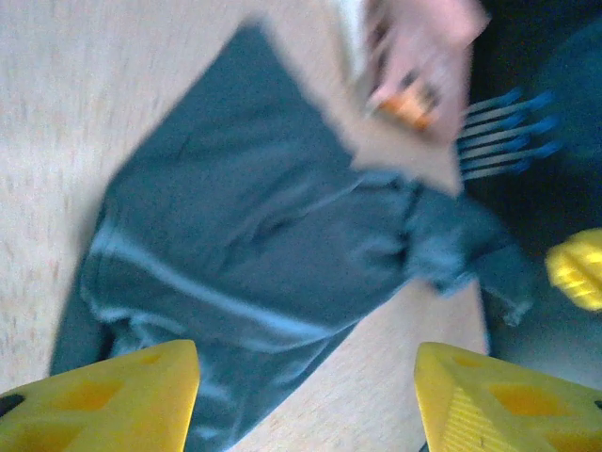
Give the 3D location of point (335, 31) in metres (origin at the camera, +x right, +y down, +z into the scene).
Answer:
(0.039, -0.219, 0.412)

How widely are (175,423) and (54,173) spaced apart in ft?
0.635

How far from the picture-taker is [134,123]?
0.249 m

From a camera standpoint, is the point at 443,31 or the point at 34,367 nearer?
the point at 34,367

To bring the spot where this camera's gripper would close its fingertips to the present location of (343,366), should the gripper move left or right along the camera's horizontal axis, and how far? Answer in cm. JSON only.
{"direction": "right", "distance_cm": 4.3}

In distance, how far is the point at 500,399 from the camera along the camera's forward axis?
0.228 ft

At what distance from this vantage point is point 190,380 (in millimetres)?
89

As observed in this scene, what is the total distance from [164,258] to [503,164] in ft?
1.836

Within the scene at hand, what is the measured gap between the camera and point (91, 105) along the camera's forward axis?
0.231 meters

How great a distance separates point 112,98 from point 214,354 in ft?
0.618

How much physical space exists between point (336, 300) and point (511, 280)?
22.5 cm

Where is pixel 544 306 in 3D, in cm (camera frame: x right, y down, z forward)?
(39.7, 13.2, 59.1)

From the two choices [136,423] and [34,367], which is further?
[34,367]

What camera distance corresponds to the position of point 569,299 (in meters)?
0.565

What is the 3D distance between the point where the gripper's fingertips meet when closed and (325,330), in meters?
0.237

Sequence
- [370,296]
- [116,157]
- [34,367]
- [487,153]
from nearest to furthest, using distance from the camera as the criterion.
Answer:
[34,367] < [116,157] < [370,296] < [487,153]

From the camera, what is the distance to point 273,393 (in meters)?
0.300

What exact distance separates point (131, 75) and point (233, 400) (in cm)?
24.1

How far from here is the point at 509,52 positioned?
0.554 metres

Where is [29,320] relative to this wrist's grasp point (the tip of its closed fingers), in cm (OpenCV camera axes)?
(-15.2, 1.8, 10.8)

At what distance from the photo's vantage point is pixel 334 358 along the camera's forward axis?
36.8cm

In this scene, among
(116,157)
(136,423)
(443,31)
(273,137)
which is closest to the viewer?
(136,423)

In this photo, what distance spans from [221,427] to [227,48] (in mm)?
295

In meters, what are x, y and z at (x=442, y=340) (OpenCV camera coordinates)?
(0.206, 0.167, 0.531)

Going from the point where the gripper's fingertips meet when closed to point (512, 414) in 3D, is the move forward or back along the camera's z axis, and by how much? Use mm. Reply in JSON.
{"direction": "back", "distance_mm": 34}

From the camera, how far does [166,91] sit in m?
0.267

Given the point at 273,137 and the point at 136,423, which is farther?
the point at 273,137
